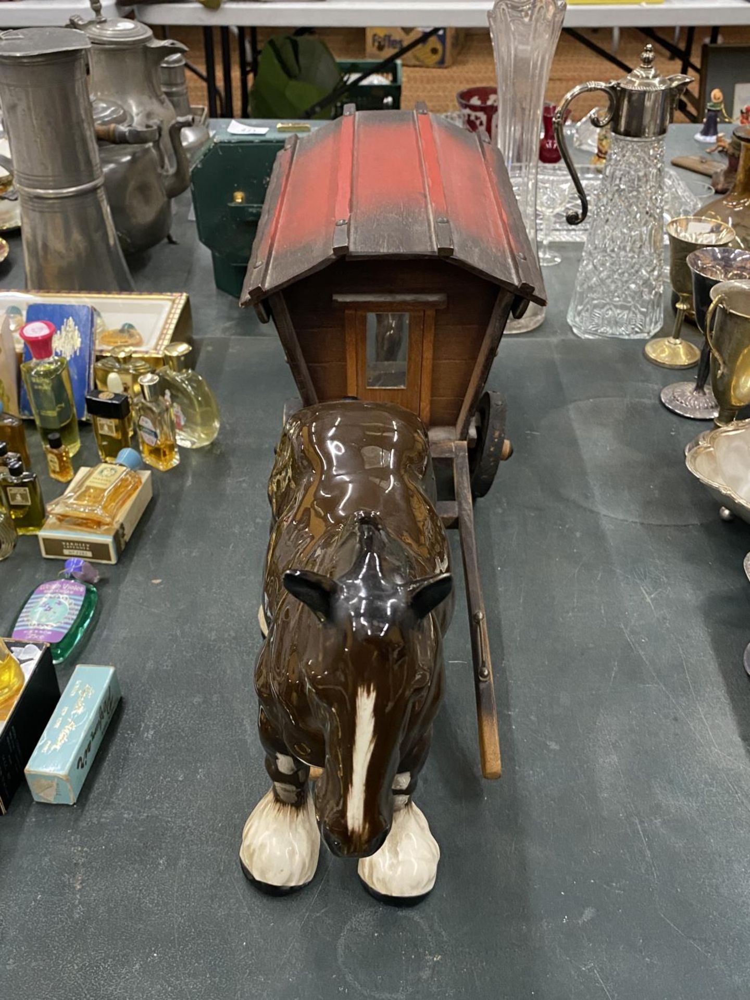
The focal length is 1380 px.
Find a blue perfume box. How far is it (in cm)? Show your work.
Location: (73, 735)
Endpoints: (43, 801), (104, 667)
Size in pixels = sqrt((104 - 43)^2 + (801 - 667)^2) = 147 px
Real size: about 8.5 cm
Distance from the camera = focal length * real size / size in pixels = 1380 * 8.5 / 147 = 79.8 cm
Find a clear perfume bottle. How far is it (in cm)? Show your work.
Location: (49, 386)
Endpoints: (32, 323), (71, 455)
Size in pixels = sqrt((71 - 32)^2 + (455 - 323)^2) = 138 px
Real size: about 9.7 cm
Distance from the camera = focal length * real size / size in pixels = 1380 * 9.7 / 138 = 97.0 cm
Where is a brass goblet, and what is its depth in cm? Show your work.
Location: (683, 285)
Endpoints: (667, 367), (699, 217)
Size in pixels = sqrt((699 - 667)^2 + (367 - 217)^2) = 153 px
Real size: about 12.2 cm
Distance from the camera = focal length * real size / size in pixels = 1380 * 12.2 / 153 = 110.0 cm
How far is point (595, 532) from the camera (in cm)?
96.4
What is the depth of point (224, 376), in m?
1.11
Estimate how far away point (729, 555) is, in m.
0.94
